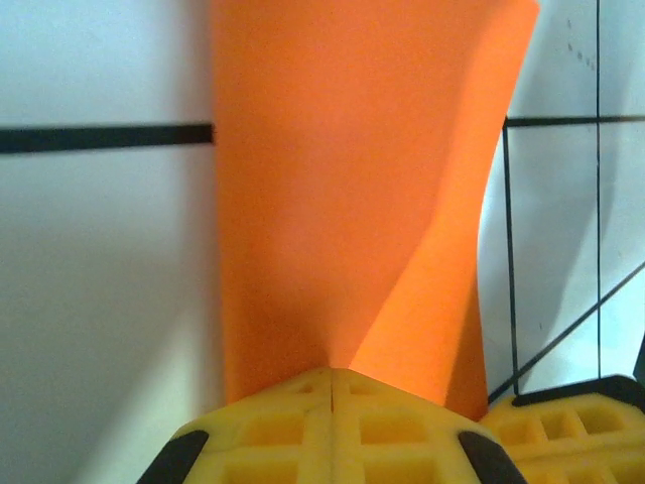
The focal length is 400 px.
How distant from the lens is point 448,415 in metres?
0.069

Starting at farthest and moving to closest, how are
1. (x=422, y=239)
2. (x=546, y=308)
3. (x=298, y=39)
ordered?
(x=546, y=308) > (x=422, y=239) > (x=298, y=39)

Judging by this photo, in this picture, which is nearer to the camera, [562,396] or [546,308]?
[562,396]

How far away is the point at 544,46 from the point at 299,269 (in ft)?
0.484

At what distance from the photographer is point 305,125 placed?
0.086m

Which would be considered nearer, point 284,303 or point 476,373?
point 284,303

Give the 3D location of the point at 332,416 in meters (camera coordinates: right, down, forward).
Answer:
(0.002, 0.030, 0.069)

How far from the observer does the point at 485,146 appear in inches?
5.29

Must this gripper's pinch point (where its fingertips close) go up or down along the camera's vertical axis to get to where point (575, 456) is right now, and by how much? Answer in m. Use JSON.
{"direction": "down", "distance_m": 0.025}

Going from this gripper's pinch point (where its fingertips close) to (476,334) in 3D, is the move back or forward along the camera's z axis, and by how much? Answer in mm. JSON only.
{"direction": "forward", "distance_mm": 44}

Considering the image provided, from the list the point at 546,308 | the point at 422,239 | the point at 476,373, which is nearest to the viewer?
the point at 422,239

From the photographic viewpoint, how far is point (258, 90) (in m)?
0.079

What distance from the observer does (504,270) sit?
0.149 meters

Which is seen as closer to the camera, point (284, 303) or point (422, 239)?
point (284, 303)

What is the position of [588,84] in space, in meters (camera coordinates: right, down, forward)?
(0.131, -0.078, 0.193)

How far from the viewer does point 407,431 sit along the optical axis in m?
0.070

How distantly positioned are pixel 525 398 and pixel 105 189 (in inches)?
5.54

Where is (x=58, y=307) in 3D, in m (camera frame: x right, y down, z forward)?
(-0.041, 0.010, 0.061)

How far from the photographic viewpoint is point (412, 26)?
0.347 ft

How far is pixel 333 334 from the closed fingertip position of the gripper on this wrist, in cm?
1.3

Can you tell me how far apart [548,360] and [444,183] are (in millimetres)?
115

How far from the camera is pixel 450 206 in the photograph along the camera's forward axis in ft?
0.403

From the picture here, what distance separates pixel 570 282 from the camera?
192 mm

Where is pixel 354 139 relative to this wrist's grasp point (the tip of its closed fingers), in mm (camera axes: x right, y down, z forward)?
(7, -59, 2)

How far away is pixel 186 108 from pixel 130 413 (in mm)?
55

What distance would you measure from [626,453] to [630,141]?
20.9 centimetres

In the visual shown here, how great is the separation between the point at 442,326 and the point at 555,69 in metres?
0.126
